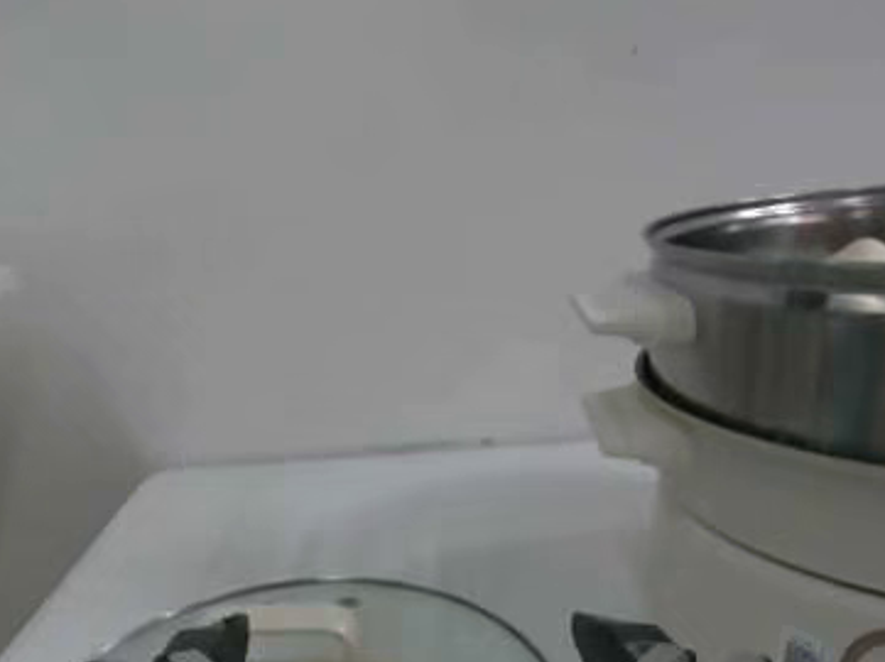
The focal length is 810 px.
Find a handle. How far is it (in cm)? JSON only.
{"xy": [638, 310], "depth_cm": 36.4}
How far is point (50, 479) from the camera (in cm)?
78.5
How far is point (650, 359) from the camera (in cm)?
40.6
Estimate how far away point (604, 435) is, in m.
0.41
